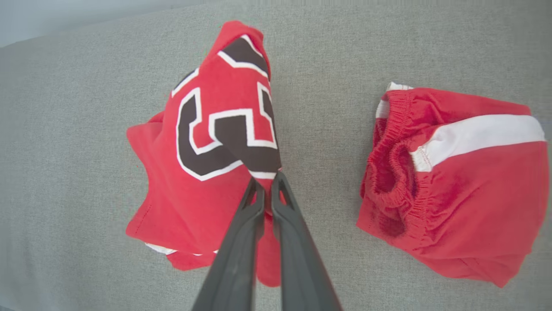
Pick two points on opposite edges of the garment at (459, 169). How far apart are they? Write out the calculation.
Actual size ~ 15.9 cm
Edge pixels: (438, 272), (474, 96)
Size in pixels = sqrt((474 - 438)**2 + (272 - 96)**2) = 180 px
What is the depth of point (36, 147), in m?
0.309
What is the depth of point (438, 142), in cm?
17.3
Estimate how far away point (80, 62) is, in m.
0.314
